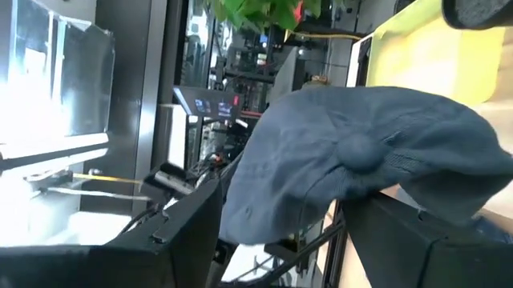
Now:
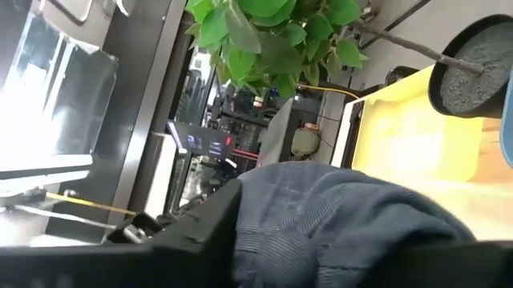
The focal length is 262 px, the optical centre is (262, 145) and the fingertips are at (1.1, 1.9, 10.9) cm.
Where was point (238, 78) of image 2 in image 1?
[235, 12]
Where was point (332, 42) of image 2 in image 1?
out of view
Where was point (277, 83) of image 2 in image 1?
[277, 14]
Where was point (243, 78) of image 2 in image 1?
[240, 11]
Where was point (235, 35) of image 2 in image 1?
out of view
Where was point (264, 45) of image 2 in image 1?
out of view
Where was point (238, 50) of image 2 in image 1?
out of view
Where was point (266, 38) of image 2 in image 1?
out of view
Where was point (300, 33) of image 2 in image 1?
out of view
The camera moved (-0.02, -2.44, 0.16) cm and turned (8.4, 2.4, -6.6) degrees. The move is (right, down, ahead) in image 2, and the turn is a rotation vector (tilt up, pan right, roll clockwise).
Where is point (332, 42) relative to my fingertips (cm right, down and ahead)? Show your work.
In image 1: out of view, so can't triangulate
Depth: about 24.0 cm
Right of the camera = (x - centre x) * depth / focal length = (332 - 262) * 24.0 / 262 = 6.4 cm
Down from the camera = (y - centre y) * depth / focal length = (42 - 145) * 24.0 / 262 = -9.4 cm
Offset = (right, down, depth) - fingertips = (6.4, -9.4, 24.0) - (1.1, 1.9, 10.9) = (5.3, -11.3, 13.1) cm
Between the fingers? no
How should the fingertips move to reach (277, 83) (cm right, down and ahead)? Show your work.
In image 1: (277, 14)
Lens distortion: small
With the camera's turn undone = (277, 14) rotated by (-8.4, -2.4, 6.6) degrees = (277, 61)
Disparity in y = 61 - 83 = -22 px
Pixels from centre = 61 - 145 = -84 px
Depth = (focal length * move down - pixels from centre * move ahead) / disparity = (262 * (-2.44) - (-84) * 0.16) / (-22) = (-639.28 - (-13.44)) / (-22) = -625.84 / (-22) = 28.4 cm
Right of the camera = (x - centre x) * depth / focal length = (277 - 262) * 28.4 / 262 = 1.6 cm
Down from the camera = (y - centre y) * depth / focal length = (83 - 145) * 28.4 / 262 = -6.7 cm
Offset = (right, down, depth) - fingertips = (1.6, -6.7, 28.4) - (1.1, 1.9, 10.9) = (0.5, -8.6, 17.5) cm
Between the fingers? no
